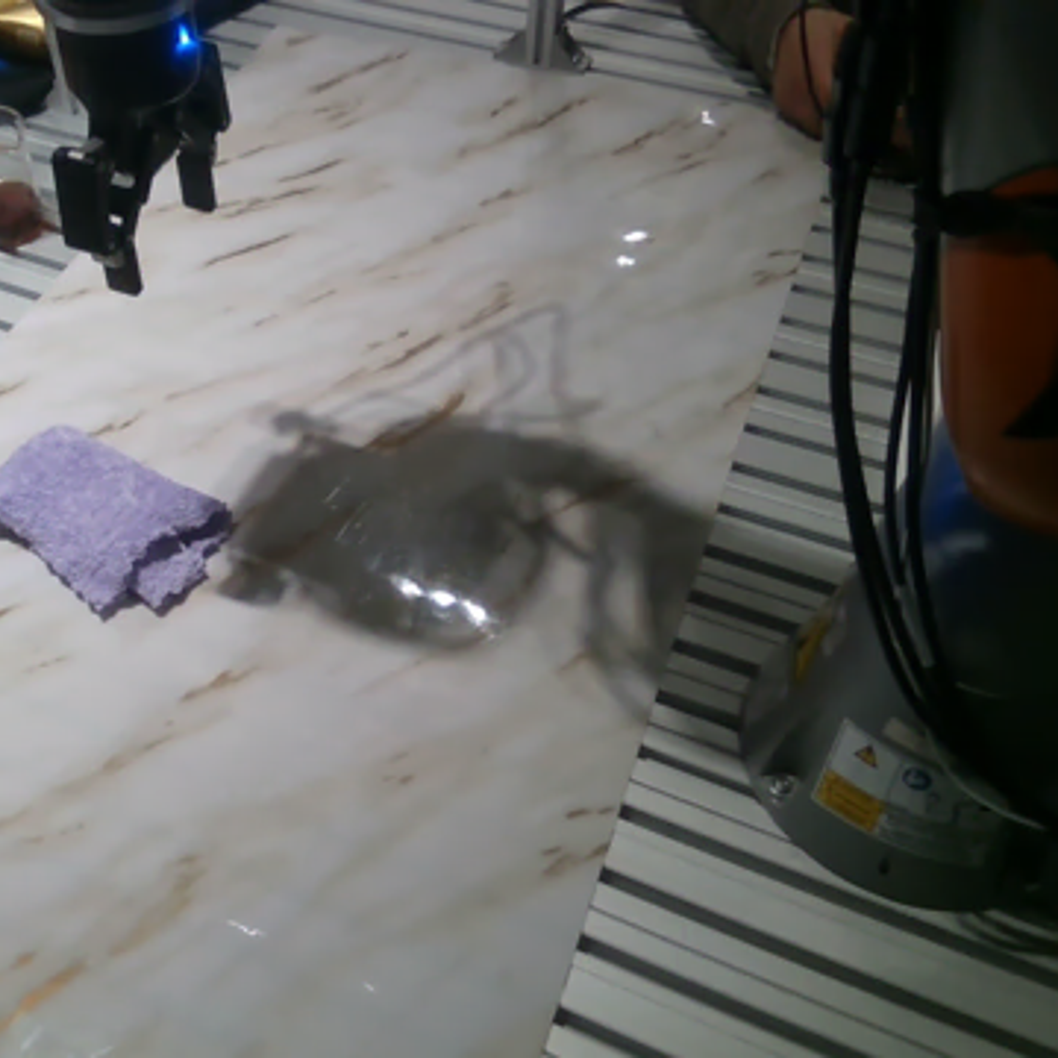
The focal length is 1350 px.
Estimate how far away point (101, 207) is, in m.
0.741
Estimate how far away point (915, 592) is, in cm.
67.8
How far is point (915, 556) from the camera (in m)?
0.683
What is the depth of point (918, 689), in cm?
68.3
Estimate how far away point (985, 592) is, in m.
0.662
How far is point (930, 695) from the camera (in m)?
0.680
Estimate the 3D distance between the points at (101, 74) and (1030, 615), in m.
0.543
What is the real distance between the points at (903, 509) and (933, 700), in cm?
9.8
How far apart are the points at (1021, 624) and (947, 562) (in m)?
0.044
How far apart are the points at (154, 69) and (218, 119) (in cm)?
11.7
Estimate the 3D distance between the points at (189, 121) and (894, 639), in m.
0.482
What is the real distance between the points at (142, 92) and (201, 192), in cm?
13.4
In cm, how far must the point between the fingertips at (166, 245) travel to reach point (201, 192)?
4.3
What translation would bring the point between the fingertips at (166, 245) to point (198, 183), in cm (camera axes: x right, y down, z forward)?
1.9, -4.0, 0.8
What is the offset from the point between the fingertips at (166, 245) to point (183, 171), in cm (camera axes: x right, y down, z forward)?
1.0, -4.7, 0.7
